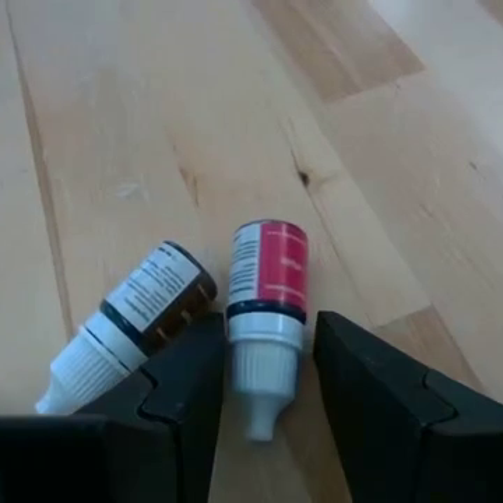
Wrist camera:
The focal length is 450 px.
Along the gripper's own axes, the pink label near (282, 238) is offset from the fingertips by 0.1 cm right, 2.4 cm up and 0.3 cm forward.
